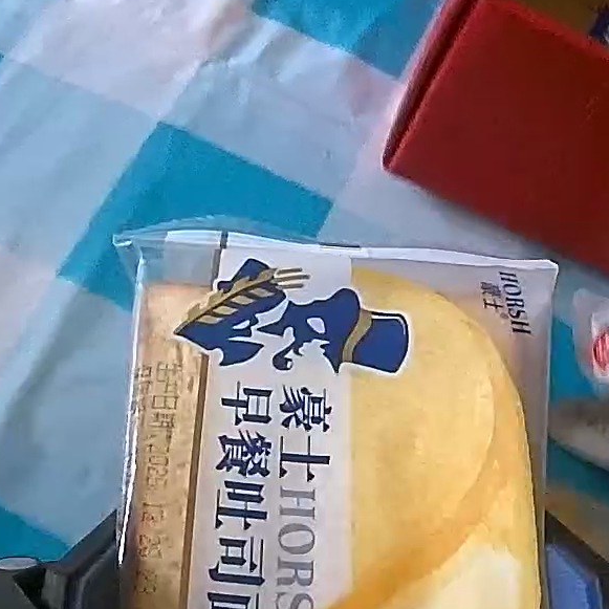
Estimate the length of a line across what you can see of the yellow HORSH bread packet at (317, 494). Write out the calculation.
True span ≈ 6.9 cm
Opposite edges: (126, 499), (538, 490)
Span in the image = √((538 - 126)² + (499 - 490)²) = 412 px
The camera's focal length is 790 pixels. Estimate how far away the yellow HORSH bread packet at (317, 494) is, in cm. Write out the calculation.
Depth = focal length × true span / span in the image = 790 × 6.9 / 412 = 13.2 cm
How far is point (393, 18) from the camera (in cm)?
25.0
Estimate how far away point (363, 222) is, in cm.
21.2
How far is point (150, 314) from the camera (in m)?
0.134
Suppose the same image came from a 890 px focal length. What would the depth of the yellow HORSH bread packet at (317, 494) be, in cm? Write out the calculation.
Depth = focal length × true span / span in the image = 890 × 6.9 / 412 = 14.9 cm
